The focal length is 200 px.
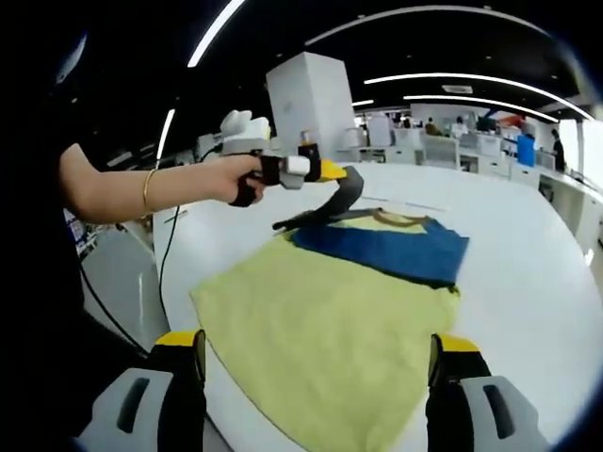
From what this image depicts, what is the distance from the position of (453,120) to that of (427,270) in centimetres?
698.2

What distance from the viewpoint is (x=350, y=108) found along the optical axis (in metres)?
2.944

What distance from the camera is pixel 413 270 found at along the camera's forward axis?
250 mm

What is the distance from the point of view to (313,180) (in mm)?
269

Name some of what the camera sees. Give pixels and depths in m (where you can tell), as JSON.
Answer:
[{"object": "dark grey sleeve", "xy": [341, 196], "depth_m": 0.301}, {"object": "white table", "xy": [528, 282]}, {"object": "pale yellow garment", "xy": [320, 330], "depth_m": 0.205}]

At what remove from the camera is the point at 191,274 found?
0.354 metres

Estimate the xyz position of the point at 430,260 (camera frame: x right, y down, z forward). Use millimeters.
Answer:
(172, 27, 259)

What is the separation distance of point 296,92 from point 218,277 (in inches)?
127.90

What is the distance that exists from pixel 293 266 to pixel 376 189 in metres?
0.439

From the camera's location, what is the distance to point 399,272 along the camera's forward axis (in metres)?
0.254

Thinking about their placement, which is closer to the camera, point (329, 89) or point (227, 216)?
point (227, 216)

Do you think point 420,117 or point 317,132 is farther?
point 420,117

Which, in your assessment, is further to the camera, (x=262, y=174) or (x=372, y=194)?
(x=372, y=194)

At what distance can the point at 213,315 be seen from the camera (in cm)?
24.5

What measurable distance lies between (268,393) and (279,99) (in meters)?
3.697

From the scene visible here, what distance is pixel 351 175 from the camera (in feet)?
0.945

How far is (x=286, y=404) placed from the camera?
0.132 meters

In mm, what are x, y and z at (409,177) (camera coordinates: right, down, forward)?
(384, -260, 705)
